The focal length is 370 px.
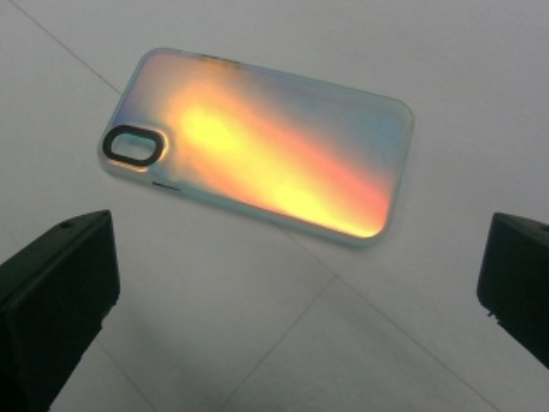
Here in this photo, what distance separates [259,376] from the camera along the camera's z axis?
0.503 ft

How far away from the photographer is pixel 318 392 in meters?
0.15

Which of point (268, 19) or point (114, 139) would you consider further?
point (268, 19)

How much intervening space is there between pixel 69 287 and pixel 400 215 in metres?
0.14

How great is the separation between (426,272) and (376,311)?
2.8 cm

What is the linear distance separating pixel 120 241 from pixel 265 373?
3.56 inches

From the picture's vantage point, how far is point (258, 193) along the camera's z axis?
174 mm

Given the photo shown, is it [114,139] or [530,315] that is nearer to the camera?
[530,315]

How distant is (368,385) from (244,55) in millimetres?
176

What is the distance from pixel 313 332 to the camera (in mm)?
158

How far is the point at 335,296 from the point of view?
16.2 cm

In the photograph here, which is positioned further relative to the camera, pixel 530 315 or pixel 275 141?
pixel 275 141

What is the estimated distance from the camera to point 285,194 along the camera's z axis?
173 mm

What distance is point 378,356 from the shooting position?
15.3 centimetres

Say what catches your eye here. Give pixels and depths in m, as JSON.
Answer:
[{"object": "phone case", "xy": [259, 143], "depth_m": 0.182}]

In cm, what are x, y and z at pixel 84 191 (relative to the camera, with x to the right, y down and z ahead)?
(-9.7, -0.7, 18.7)

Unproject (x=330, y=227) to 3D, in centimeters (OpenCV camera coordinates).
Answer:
(2.5, 1.0, 16.9)

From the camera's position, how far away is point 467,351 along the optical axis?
152mm
